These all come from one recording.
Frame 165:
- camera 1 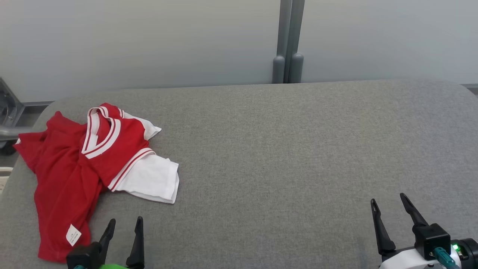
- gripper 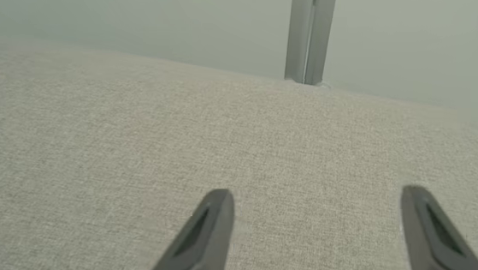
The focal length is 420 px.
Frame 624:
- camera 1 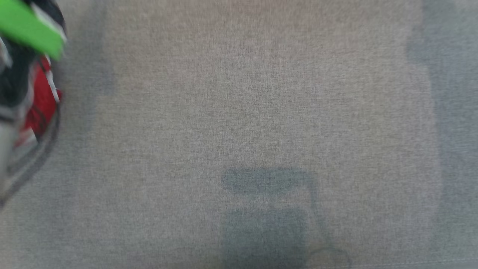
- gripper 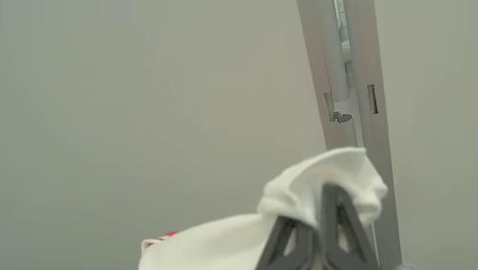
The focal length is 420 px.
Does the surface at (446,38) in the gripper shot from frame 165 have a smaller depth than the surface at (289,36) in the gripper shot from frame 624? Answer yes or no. No.
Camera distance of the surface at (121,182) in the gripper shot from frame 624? About 61.4 cm.
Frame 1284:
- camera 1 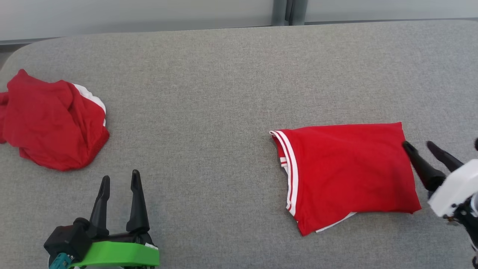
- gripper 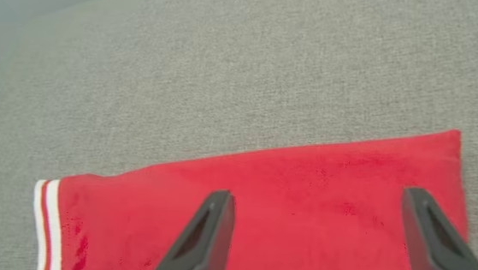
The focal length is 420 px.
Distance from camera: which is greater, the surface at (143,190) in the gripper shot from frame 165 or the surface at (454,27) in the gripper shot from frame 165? The surface at (454,27) in the gripper shot from frame 165.
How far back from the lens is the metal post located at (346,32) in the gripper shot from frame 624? About 43.9 cm.
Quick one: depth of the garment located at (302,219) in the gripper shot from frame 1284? About 20.3 cm.
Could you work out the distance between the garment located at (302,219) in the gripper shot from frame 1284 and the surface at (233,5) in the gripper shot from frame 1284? About 21.6 cm.
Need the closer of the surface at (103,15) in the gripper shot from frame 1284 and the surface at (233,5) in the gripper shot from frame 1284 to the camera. The surface at (233,5) in the gripper shot from frame 1284.
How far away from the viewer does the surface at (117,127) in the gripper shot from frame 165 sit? About 34.7 cm.
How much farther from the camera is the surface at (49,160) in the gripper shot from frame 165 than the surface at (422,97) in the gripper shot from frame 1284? 7.9 cm.
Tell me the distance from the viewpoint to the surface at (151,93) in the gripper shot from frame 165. About 41.1 cm.
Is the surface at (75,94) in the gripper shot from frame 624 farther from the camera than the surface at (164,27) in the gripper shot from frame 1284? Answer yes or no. Yes.
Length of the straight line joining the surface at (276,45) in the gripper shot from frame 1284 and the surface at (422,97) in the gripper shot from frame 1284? About 11.5 cm.
